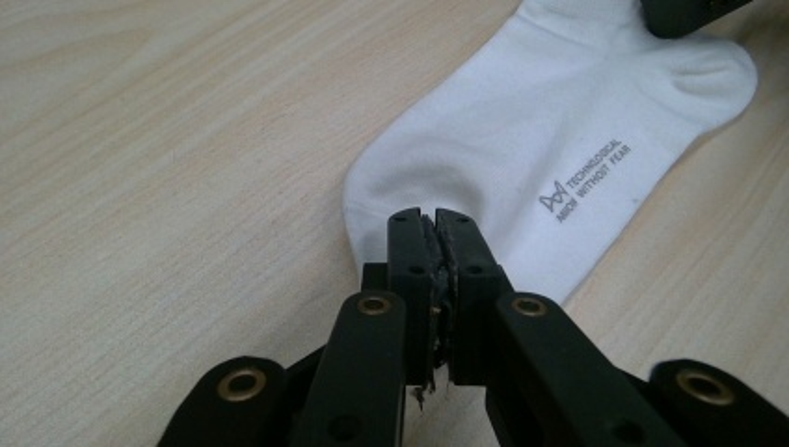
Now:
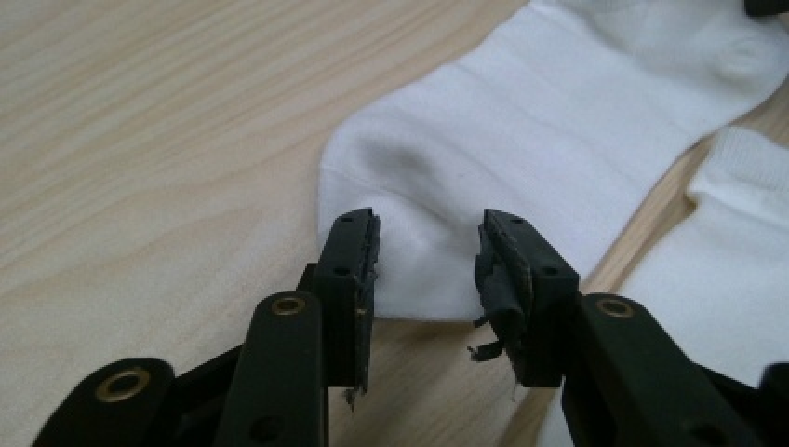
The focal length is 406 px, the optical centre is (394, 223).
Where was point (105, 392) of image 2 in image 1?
on the gripper
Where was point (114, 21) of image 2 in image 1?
out of view
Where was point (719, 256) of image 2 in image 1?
[528, 62]
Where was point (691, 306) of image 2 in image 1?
[501, 94]
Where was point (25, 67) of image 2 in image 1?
out of view
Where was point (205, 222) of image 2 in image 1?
[100, 41]
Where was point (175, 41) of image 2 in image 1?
out of view
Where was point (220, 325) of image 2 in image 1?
[111, 109]
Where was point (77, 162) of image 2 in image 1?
out of view
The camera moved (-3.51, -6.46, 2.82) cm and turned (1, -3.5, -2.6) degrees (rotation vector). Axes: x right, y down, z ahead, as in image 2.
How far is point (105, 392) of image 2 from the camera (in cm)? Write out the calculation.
Match in image 1: it moves with the camera, so can't triangulate
Depth by eye ≈ 5.4 cm
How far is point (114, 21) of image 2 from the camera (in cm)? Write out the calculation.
Match in image 1: out of view, so can't triangulate
Depth by eye ≈ 14.8 cm
